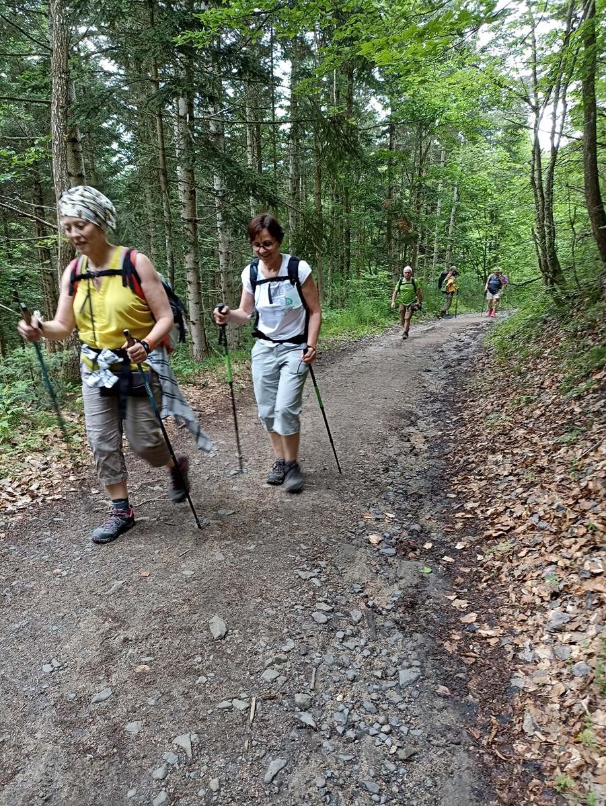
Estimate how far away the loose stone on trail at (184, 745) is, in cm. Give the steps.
Opposite edges: (188, 733), (188, 759)
Physical span ≈ 12.7 cm
Span in the image = 759 − 733 = 26 px
Focal length ≈ 440 px
Distance = focal length × physical span / span in the image = 440 × 12.7 / 26 = 214.9 cm
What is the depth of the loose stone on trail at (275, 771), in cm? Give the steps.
Opposite edges: (284, 759), (264, 783)
Physical span ≈ 15.0 cm
Span in the image = √((284 − 264)² + (783 − 759)²) = 31 px
Distance = focal length × physical span / span in the image = 440 × 15.0 / 31 = 212.9 cm
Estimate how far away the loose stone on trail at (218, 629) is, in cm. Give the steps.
Opposite edges: (216, 615), (216, 640)
Physical span ≈ 16.2 cm
Span in the image = 640 − 615 = 25 px
Distance = focal length × physical span / span in the image = 440 × 16.2 / 25 = 285.1 cm
